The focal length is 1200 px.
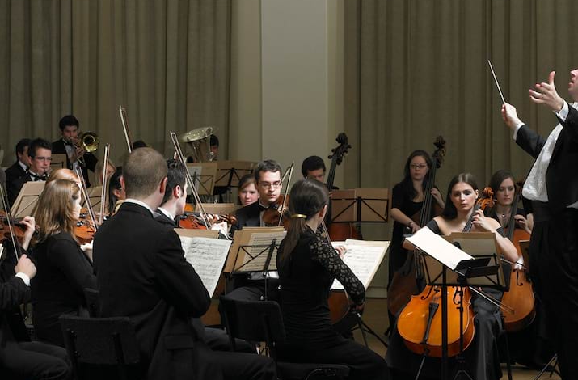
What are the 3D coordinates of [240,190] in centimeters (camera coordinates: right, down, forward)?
(-30, 0, 748)

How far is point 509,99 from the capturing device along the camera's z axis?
10.6m

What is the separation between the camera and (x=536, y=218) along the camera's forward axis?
5389 mm

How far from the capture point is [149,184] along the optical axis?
12.8 ft

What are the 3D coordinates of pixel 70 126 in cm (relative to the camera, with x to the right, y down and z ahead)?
(-191, -56, 1047)

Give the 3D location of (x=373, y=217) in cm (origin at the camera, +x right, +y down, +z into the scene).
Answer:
(60, 20, 861)

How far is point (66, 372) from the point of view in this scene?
4.13 m

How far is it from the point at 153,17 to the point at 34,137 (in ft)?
5.96

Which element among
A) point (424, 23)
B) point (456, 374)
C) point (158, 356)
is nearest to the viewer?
point (158, 356)

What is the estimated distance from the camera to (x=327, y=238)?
4.80 metres

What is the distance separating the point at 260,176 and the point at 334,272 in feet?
7.97

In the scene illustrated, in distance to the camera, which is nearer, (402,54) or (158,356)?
(158,356)

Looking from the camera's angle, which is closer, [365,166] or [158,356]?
[158,356]

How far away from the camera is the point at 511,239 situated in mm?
6895

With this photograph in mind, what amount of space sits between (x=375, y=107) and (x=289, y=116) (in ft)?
2.68

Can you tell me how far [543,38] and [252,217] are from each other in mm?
4293

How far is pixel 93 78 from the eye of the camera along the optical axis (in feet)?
39.8

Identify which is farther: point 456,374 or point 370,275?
point 456,374

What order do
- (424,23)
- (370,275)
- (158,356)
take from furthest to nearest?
(424,23)
(370,275)
(158,356)

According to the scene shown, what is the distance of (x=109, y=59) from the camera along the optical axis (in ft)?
39.3

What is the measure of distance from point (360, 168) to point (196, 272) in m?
7.18

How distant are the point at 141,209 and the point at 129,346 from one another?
18.3 inches

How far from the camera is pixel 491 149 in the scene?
10.5 metres
